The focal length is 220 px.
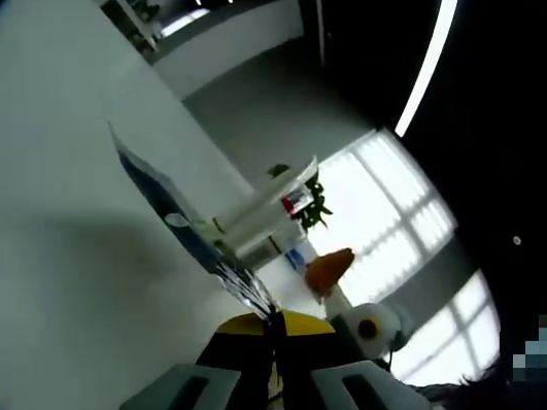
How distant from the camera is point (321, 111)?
2703 mm

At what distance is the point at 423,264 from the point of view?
2.013m

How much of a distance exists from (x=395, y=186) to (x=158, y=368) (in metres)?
2.737

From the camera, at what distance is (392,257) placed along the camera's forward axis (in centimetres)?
213.1

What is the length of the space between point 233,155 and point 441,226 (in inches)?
109.74

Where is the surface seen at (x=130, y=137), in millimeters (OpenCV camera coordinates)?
(-236, -113, 293)

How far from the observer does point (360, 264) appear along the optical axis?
86.30 inches

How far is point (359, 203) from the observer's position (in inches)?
93.66

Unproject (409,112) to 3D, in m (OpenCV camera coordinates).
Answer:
(1.413, -0.965, 1.810)

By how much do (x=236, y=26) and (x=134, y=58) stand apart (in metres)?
2.117

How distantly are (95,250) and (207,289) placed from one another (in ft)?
0.554

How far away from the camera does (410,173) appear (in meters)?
2.345

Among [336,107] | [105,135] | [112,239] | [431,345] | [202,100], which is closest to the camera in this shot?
[112,239]

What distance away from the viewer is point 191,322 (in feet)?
0.625

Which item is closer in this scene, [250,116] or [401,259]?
[401,259]

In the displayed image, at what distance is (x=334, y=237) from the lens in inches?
91.81

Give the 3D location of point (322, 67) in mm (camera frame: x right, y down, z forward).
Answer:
(765, -2119, 2833)

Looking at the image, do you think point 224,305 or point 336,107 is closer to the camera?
point 224,305

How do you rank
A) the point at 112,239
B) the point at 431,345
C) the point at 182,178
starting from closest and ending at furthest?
1. the point at 112,239
2. the point at 182,178
3. the point at 431,345

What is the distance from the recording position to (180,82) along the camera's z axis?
2.262 metres

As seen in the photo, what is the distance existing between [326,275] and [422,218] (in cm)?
175.1

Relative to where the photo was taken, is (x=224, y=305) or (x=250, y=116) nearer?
(x=224, y=305)

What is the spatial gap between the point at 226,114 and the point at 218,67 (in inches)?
29.35
